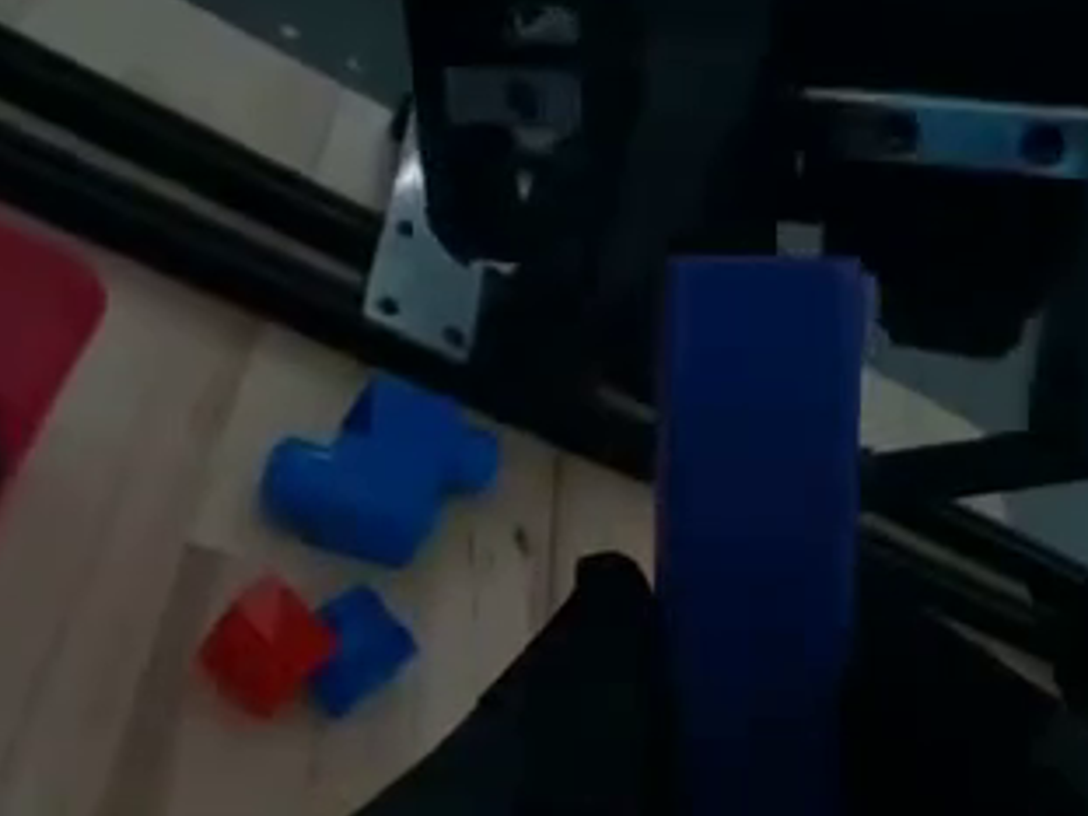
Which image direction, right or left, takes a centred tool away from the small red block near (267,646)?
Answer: right
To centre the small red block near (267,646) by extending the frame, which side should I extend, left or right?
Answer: left
